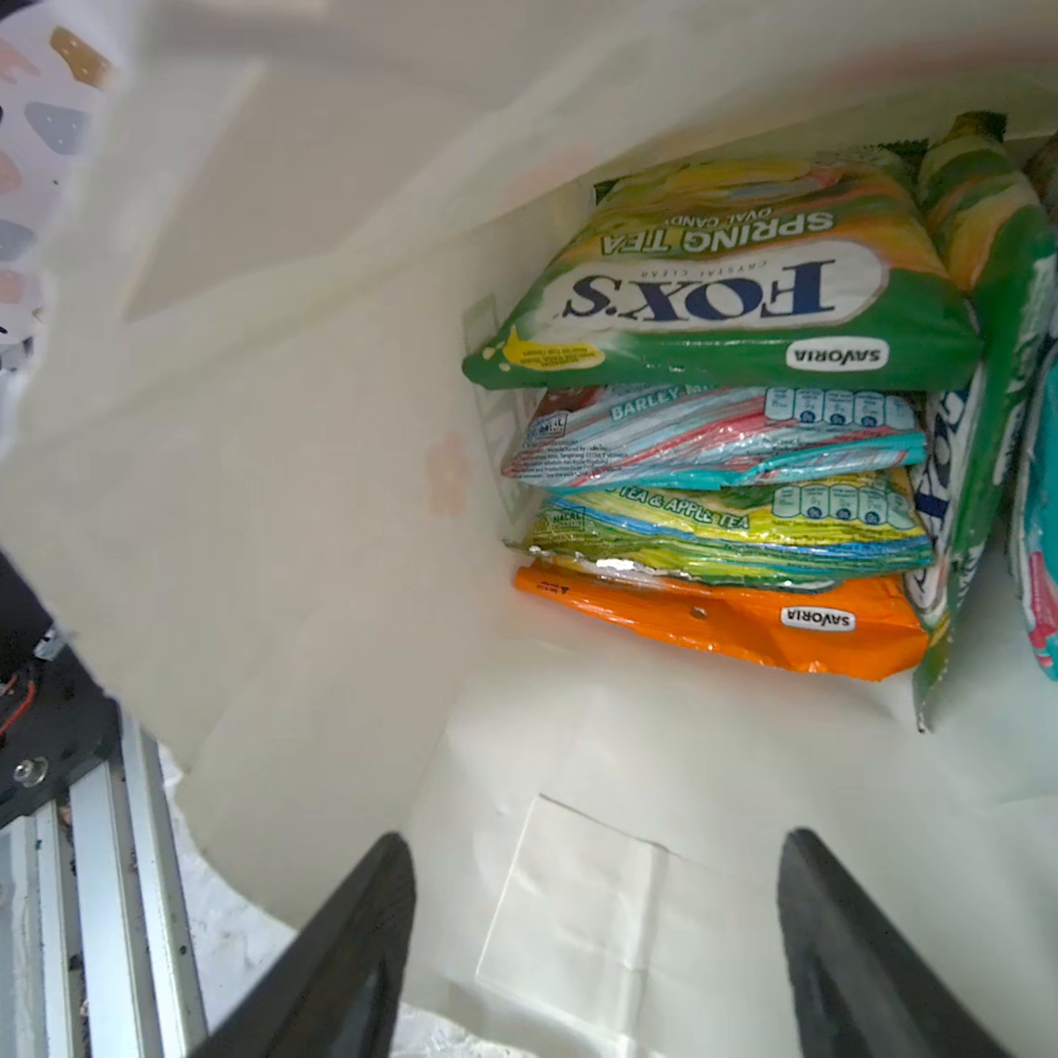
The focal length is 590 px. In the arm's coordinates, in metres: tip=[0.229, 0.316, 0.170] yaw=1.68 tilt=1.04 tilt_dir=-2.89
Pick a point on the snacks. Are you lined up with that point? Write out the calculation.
Snacks: pixel (726, 413)
Where the gripper would land if lowered vertically: (662, 886)
Gap right in the picture: about 0.034 m
Gap up in the picture: about 0.115 m
Picture right, in the arm's axes = (cos(yaw), sin(yaw)) = (cos(1.68), sin(1.68)) = (-0.109, 0.994)
Picture up, in the arm's axes = (-sin(yaw), cos(yaw)) = (-0.994, -0.109)
Move = gap right * picture right + gap up * picture up = 0.034 * (-0.109, 0.994) + 0.115 * (-0.994, -0.109) = (-0.118, 0.021) m
Target = tip + move = (0.229, 0.316) + (-0.118, 0.021) = (0.111, 0.337) m
Distance to move = sqrt((-0.118)^2 + 0.021^2) = 0.120 m
Lined up (within 0.02 m)? 0.120 >= 0.02, so no
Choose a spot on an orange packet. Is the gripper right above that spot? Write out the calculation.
Orange packet: pixel (726, 622)
Where the gripper would land if lowered vertically: (662, 886)
Gap right in the picture: about 0.026 m
Gap up in the picture: about 0.070 m
Picture right, in the arm's axes = (cos(yaw), sin(yaw)) = (cos(1.68), sin(1.68)) = (-0.109, 0.994)
Picture up, in the arm's axes = (-sin(yaw), cos(yaw)) = (-0.994, -0.109)
Move = gap right * picture right + gap up * picture up = 0.026 * (-0.109, 0.994) + 0.070 * (-0.994, -0.109) = (-0.072, 0.018) m
Target = tip + move = (0.229, 0.316) + (-0.072, 0.018) = (0.157, 0.334) m
Distance to move = sqrt((-0.072)^2 + 0.018^2) = 0.074 m
Lined up (within 0.02 m)? 0.074 >= 0.02, so no
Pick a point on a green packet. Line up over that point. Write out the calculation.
Green packet: pixel (726, 274)
Where the gripper would land if lowered vertically: (662, 886)
Gap right in the picture: about 0.038 m
Gap up in the picture: about 0.142 m
Picture right, in the arm's axes = (cos(yaw), sin(yaw)) = (cos(1.68), sin(1.68)) = (-0.109, 0.994)
Picture up, in the arm's axes = (-sin(yaw), cos(yaw)) = (-0.994, -0.109)
Move = gap right * picture right + gap up * picture up = 0.038 * (-0.109, 0.994) + 0.142 * (-0.994, -0.109) = (-0.145, 0.022) m
Target = tip + move = (0.229, 0.316) + (-0.145, 0.022) = (0.084, 0.338) m
Distance to move = sqrt((-0.145)^2 + 0.022^2) = 0.147 m
Lined up before the move (within 0.02 m)? 0.147 >= 0.02, so no
